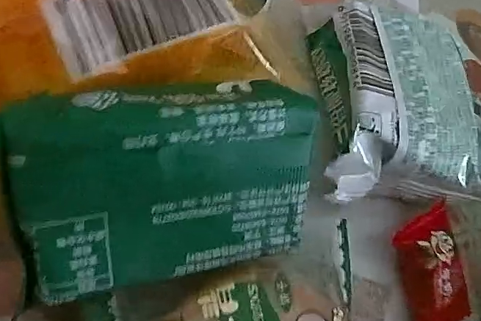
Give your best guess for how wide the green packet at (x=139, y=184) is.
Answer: 4.3 centimetres
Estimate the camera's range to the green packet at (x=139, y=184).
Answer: 9.2 centimetres
